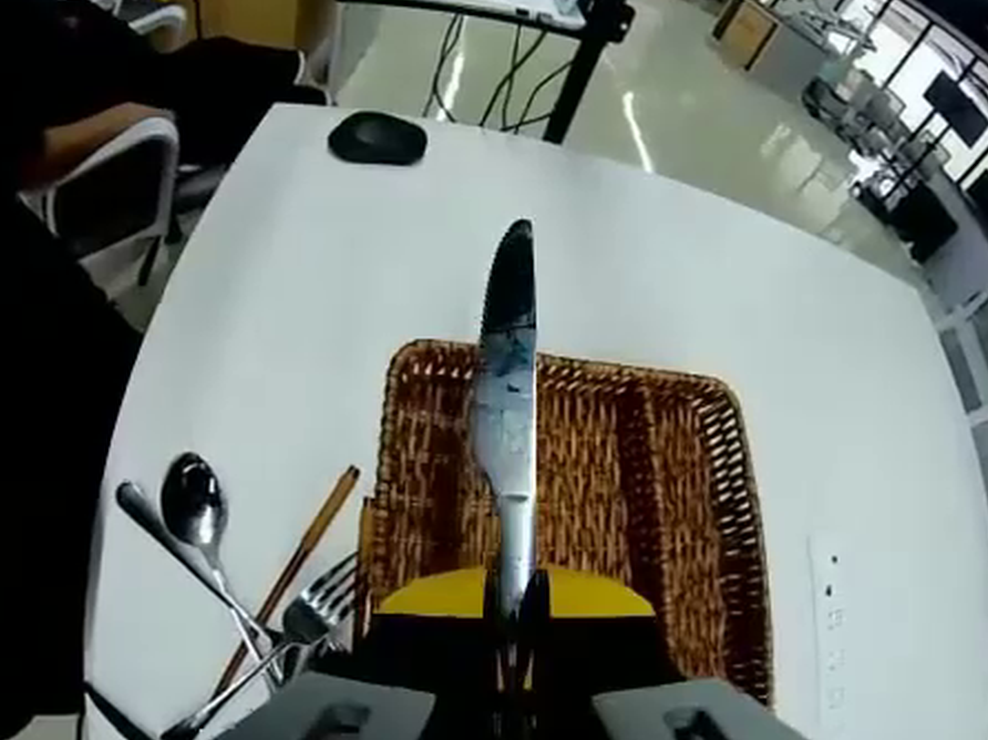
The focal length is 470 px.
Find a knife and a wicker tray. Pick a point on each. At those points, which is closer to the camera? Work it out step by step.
Knife: pixel (506, 384), depth ~ 12.4 cm
Wicker tray: pixel (647, 501), depth ~ 29.2 cm
Depths: 12.4 < 29.2
Closer: knife
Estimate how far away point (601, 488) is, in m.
0.319
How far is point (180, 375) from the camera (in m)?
0.278
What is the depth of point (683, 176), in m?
2.149
